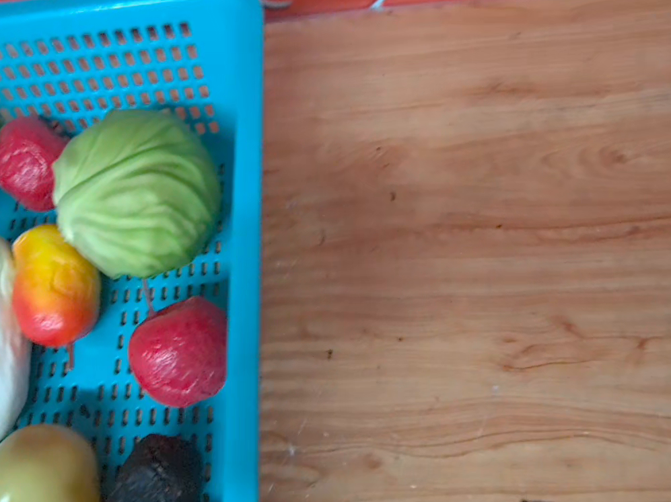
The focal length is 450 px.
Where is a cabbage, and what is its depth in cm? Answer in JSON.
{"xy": [138, 190], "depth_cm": 24.7}
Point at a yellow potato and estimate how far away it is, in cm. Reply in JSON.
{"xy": [40, 473], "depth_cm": 22.9}
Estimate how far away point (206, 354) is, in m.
0.241
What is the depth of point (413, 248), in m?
0.304
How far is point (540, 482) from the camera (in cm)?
24.6
